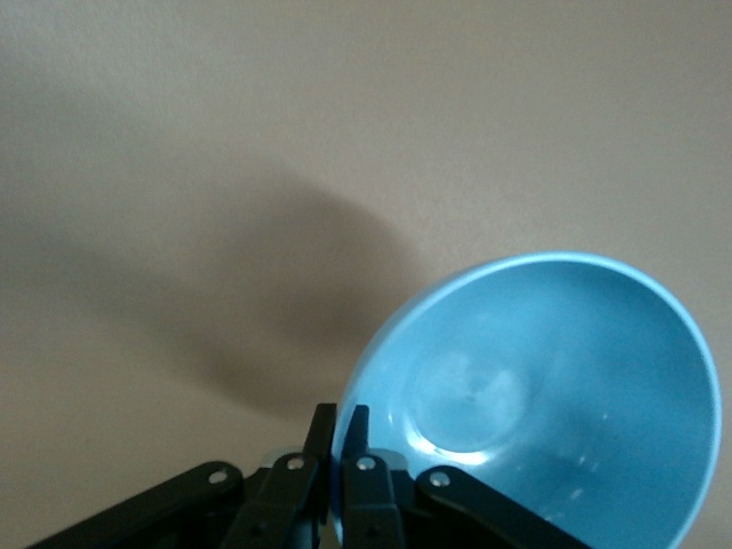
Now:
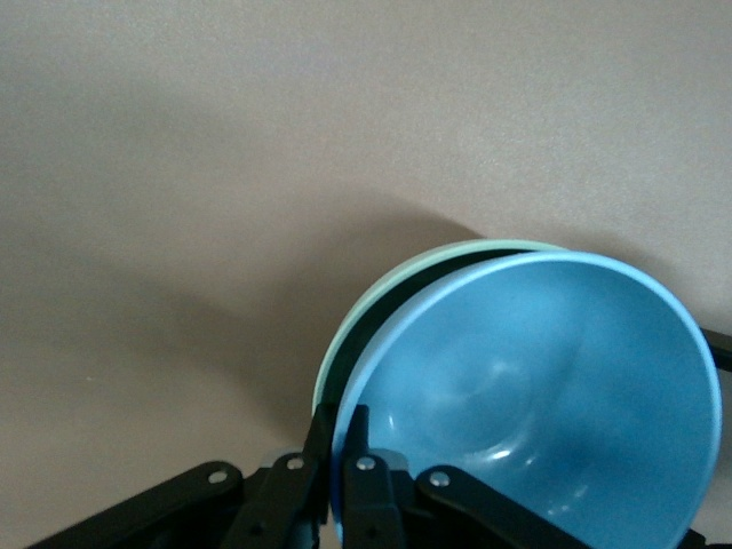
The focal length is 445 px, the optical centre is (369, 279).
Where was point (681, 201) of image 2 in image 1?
hidden
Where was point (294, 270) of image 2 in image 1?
hidden
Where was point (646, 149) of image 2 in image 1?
hidden
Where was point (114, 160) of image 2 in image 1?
[202, 436]
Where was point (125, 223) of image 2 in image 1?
hidden
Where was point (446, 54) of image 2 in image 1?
hidden
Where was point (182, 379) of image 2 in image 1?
out of view
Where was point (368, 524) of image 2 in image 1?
on the gripper
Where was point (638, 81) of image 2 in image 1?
hidden
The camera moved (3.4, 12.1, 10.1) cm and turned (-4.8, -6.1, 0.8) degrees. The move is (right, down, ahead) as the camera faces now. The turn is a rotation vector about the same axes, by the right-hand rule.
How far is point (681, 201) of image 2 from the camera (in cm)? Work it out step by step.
Same point in image 1: hidden, so can't triangulate
Estimated depth: about 20.6 cm
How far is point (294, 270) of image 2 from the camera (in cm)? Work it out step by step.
Same point in image 1: hidden, so can't triangulate
Estimated depth: about 20.0 cm
